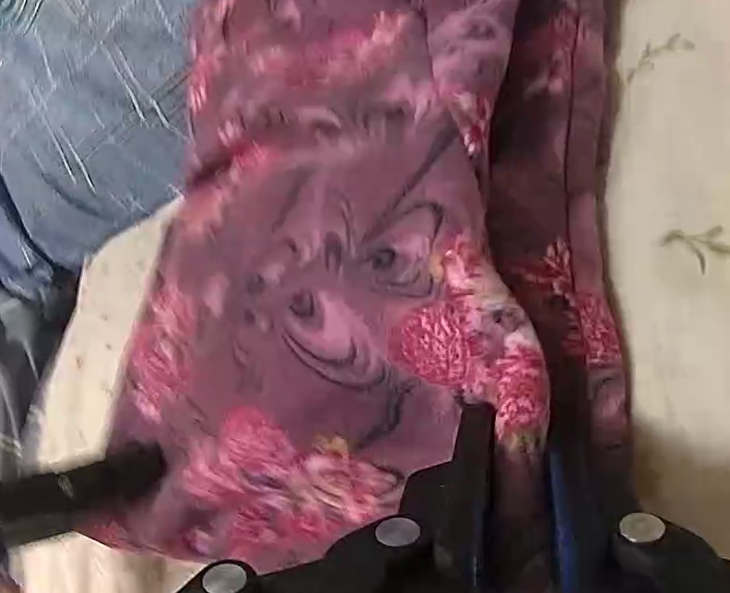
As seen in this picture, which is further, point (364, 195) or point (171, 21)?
point (171, 21)

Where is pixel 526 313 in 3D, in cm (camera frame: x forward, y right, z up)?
(12.9, 3.8, -0.4)

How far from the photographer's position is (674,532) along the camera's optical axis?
67 mm

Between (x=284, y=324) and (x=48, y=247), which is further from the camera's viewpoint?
(x=48, y=247)

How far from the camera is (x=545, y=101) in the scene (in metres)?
0.158

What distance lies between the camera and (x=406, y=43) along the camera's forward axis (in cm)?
19.0

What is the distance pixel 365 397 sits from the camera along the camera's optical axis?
0.143 m

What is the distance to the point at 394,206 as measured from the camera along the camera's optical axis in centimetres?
15.5

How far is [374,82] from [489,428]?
0.443ft

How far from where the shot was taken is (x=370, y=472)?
13.6 centimetres

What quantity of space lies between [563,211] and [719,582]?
0.342 feet

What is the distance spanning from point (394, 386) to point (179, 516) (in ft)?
0.365

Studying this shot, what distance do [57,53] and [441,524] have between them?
1.720 feet

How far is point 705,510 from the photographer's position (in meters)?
0.093

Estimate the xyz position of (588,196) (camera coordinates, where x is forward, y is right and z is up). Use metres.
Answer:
(0.140, 0.059, 0.027)

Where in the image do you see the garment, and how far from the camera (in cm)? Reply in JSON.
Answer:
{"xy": [318, 243], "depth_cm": 17.2}

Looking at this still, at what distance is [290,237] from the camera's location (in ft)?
0.609

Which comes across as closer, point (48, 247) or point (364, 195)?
point (364, 195)
